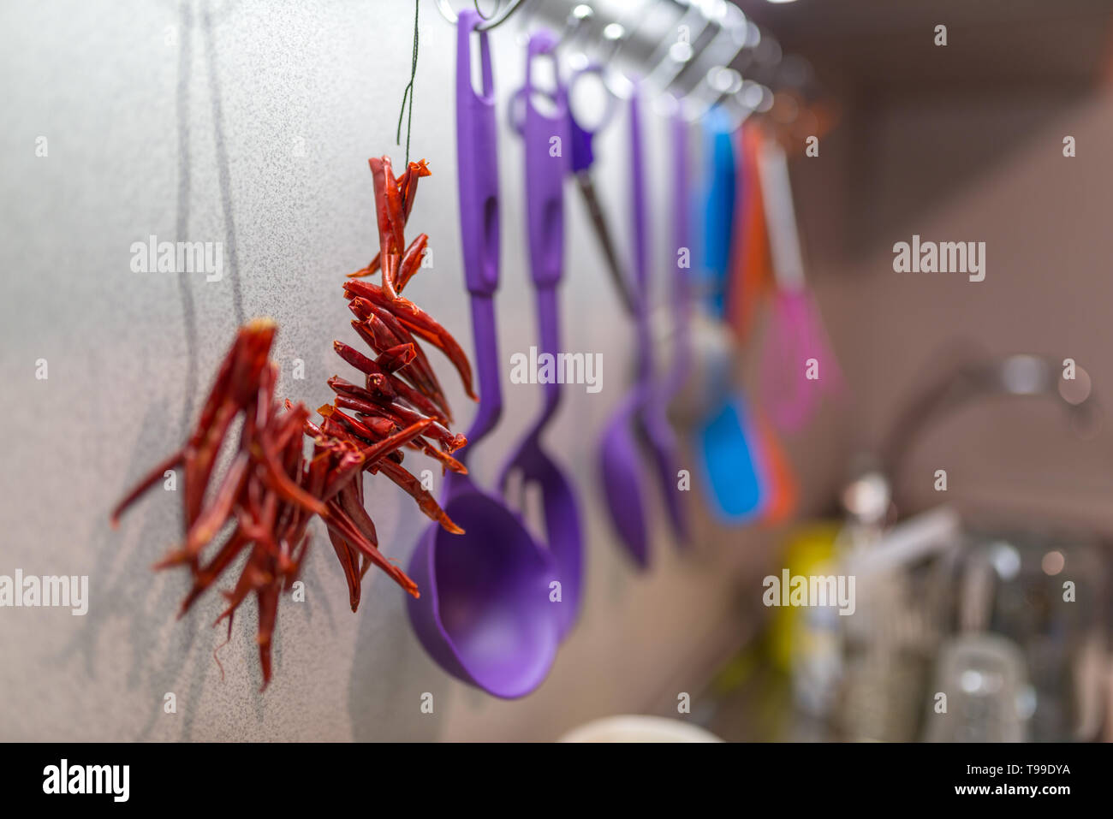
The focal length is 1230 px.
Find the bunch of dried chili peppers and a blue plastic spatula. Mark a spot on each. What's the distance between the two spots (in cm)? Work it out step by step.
Bunch of dried chili peppers: pixel (338, 437), depth: about 41.7 cm
Blue plastic spatula: pixel (726, 400), depth: about 83.4 cm
Offset in the image plane: about 19.0 cm
Depth offset = 83.4 - 41.7 = 41.7 cm
Total distance = sqrt(offset in the image plane^2 + depth offset^2) = sqrt(19.0^2 + 41.7^2) = 45.8 cm
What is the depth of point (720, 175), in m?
0.80
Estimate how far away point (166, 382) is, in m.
0.42
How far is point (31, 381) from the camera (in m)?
0.39
